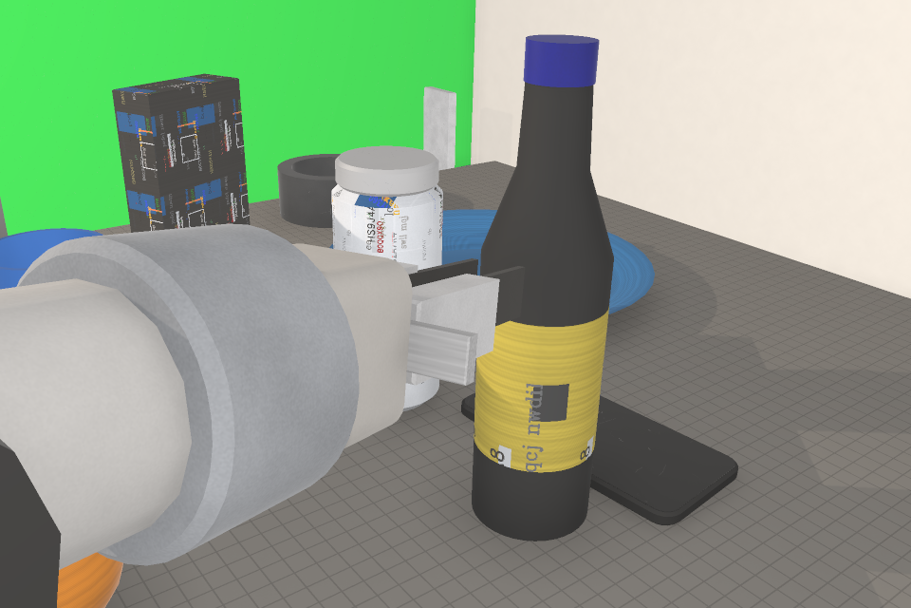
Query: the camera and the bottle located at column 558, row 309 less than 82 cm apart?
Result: Yes.
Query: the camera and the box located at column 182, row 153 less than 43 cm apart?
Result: No.
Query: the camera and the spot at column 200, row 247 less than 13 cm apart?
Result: No.
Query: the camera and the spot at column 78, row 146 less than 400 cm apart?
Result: Yes.
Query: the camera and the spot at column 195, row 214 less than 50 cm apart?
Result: No.
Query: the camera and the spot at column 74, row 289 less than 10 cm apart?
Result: No.
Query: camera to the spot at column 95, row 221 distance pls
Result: Approx. 315.3 cm.
